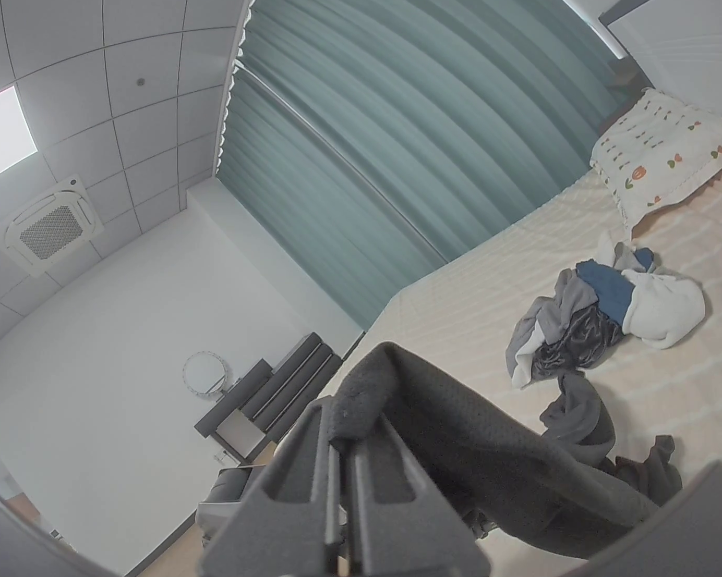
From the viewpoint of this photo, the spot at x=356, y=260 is 272.1 centimeters away.
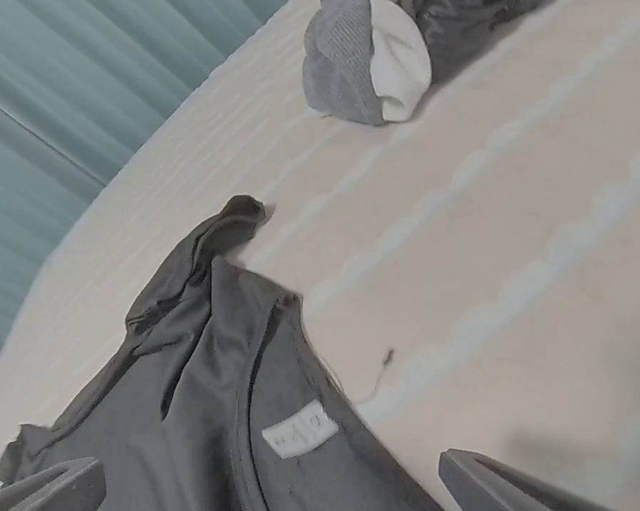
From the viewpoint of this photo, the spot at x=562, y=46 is 21.7 centimeters away.
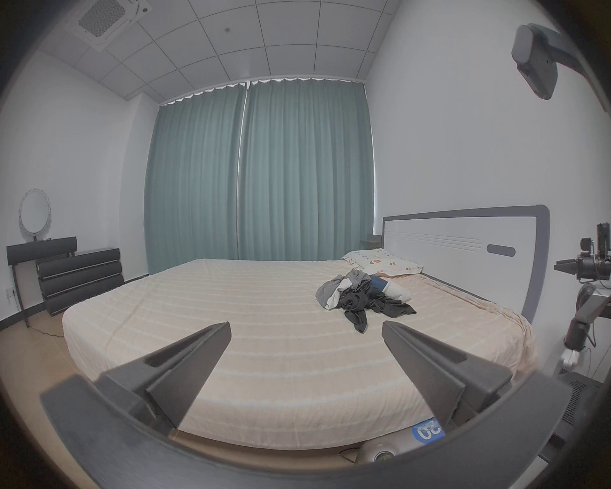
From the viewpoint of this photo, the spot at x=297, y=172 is 190.7 centimeters away.
